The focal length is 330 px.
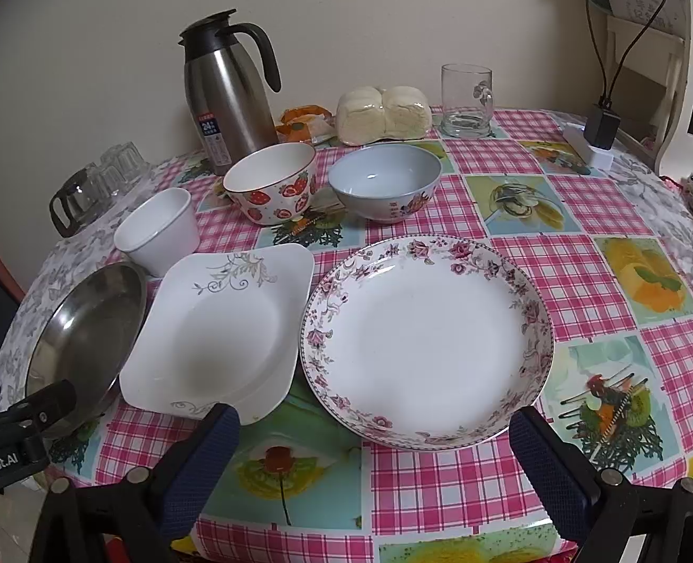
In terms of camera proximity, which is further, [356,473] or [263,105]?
[263,105]

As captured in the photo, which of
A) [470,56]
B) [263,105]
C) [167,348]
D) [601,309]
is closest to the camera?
[601,309]

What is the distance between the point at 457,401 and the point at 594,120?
1.565 feet

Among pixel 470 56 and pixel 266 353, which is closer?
pixel 266 353

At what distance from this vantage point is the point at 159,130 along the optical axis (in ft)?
2.033

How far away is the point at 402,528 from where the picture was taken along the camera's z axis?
0.147 m

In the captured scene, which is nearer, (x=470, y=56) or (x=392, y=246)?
(x=392, y=246)

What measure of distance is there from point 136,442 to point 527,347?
325 mm

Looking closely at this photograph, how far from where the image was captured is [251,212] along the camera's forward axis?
35.0 cm

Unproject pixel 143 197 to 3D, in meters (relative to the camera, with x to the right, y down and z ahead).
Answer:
(-0.409, -0.176, 0.547)

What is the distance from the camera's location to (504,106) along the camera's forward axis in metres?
0.578

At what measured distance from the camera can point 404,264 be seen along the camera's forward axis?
0.911ft

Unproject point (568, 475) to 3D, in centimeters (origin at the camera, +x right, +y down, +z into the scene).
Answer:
(5.4, 4.7, 5.6)

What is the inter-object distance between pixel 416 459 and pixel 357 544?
0.221ft

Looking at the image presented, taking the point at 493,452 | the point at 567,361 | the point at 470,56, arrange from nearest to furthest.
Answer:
1. the point at 493,452
2. the point at 567,361
3. the point at 470,56

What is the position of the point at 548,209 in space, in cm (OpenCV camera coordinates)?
(23.1, -9.0, 31.9)

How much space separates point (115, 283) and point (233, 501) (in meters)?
0.321

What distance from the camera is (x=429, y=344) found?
23.1cm

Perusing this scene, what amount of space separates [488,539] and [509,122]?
24.44 inches

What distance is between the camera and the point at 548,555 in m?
0.120

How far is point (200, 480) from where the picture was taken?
72 mm

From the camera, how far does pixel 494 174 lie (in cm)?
37.6

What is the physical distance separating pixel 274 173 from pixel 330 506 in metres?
0.374
